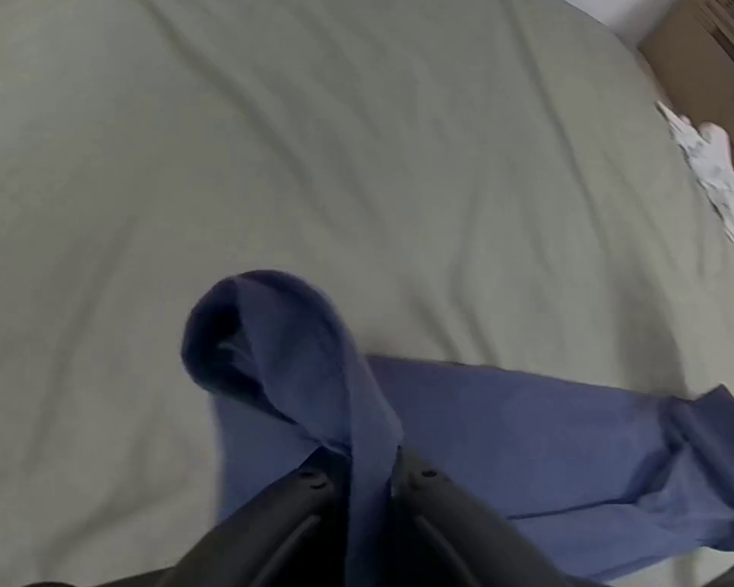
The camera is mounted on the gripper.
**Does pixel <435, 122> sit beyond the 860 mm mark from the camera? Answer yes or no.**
No.

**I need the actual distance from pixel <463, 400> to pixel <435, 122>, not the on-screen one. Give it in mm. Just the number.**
280

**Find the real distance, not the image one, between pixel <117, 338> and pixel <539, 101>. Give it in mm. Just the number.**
555

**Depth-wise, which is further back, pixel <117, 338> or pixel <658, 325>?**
pixel <658, 325>

